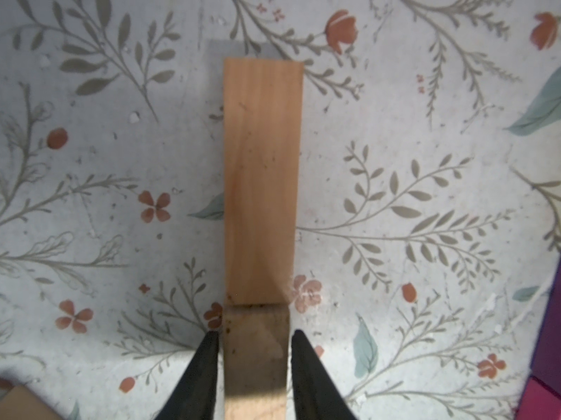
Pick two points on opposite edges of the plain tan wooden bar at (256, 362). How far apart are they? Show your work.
Actual size ≈ 2.3 cm
Opposite edges: (224, 362), (288, 362)
Size in the image = 288 − 224 = 64 px
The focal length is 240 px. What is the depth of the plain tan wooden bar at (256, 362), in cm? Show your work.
Distance from the camera = focal length × actual size / size in the image = 240 × 2.3 / 64 = 8.6 cm
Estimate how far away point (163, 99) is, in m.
0.080
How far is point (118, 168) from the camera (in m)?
0.083
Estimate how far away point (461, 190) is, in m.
0.095
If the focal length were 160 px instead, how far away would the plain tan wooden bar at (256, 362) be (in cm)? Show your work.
Distance from the camera = focal length × actual size / size in the image = 160 × 2.3 / 64 = 5.8 cm
